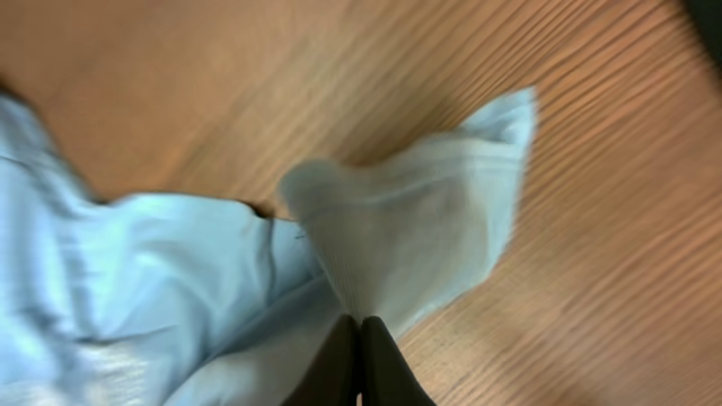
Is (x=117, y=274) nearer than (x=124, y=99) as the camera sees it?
No

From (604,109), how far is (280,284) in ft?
0.91

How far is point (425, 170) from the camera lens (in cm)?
26.9

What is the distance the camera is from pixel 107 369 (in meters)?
0.31

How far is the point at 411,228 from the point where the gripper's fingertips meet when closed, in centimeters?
18.0

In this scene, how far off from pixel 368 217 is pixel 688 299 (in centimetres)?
26.7

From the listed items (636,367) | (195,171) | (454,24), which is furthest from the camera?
(636,367)

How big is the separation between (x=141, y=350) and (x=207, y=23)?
0.869ft

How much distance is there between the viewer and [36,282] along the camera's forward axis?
0.962 feet

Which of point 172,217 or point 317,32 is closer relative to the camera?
point 317,32

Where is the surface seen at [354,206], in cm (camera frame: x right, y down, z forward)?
(-0.2, 0.4, 26.8)

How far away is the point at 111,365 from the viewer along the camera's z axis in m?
0.31

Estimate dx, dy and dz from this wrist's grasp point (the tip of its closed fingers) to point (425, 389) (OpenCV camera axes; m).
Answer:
(0.058, 0.125, 0.214)

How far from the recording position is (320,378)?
6.2 cm

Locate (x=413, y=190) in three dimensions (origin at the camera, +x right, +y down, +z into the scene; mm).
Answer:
(41, -8, 269)

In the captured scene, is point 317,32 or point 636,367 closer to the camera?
point 317,32

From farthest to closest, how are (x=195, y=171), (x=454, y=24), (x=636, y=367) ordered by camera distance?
(x=636, y=367) > (x=195, y=171) > (x=454, y=24)

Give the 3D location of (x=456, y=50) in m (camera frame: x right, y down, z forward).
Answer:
(0.069, -0.107, 0.257)

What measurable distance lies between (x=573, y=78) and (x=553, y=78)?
0.57 inches

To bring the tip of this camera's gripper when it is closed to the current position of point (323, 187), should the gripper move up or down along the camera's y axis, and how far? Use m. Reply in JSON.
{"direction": "up", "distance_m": 0.045}

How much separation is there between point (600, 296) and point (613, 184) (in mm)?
91

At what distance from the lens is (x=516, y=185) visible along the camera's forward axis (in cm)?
27.4

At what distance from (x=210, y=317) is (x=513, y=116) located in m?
0.28

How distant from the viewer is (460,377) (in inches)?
12.05

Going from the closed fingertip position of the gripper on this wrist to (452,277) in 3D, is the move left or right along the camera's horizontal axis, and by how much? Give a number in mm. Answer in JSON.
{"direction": "right", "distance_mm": 74}

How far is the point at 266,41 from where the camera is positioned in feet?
0.84

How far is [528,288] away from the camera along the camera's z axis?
11.44 inches
